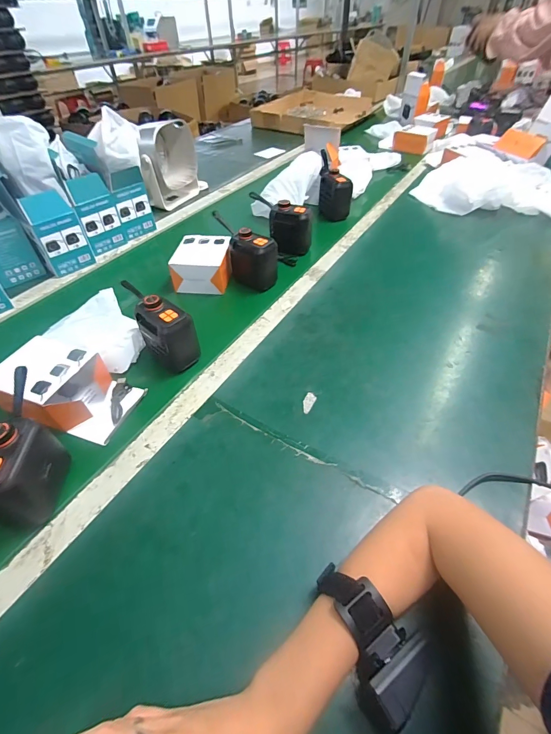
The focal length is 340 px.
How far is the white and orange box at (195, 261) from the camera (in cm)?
67.8
